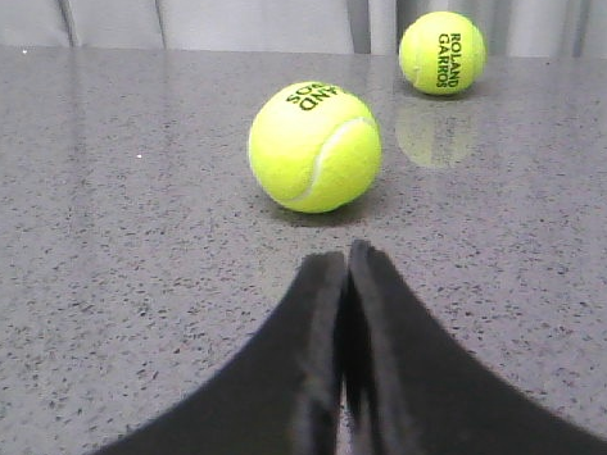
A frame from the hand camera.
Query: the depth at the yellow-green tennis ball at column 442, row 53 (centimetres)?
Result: About 49.1cm from the camera.
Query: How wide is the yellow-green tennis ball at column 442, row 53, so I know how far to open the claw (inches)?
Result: I'd put it at 2.7in.
